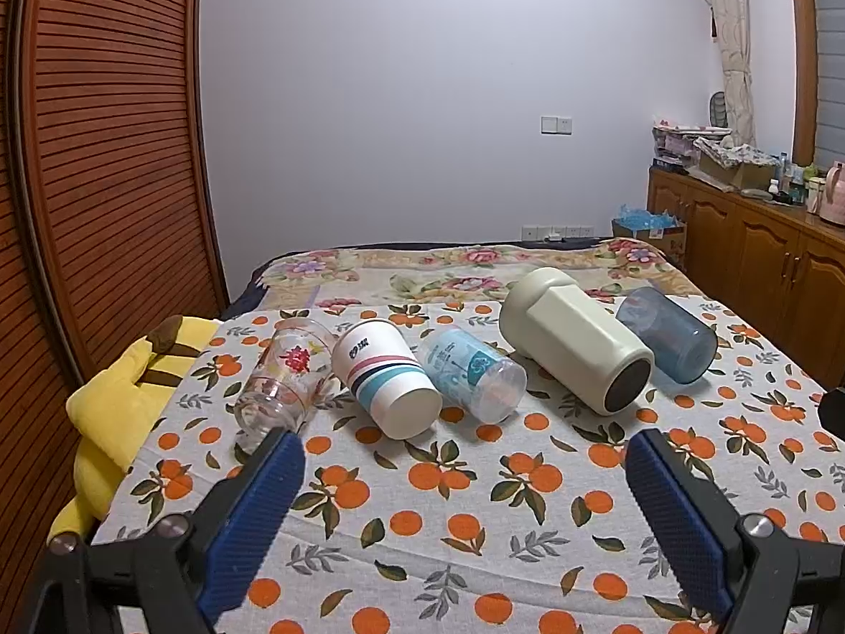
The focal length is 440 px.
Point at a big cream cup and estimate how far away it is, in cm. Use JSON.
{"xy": [575, 350], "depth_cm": 34.9}
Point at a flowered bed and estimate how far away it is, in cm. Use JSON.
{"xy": [471, 267], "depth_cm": 141.5}
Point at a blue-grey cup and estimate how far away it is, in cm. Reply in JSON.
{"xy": [668, 332], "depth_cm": 39.3}
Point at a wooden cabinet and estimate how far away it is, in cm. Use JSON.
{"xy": [802, 267], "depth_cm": 127.1}
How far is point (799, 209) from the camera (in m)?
1.461
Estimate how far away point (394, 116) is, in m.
2.038
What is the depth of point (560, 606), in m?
0.203
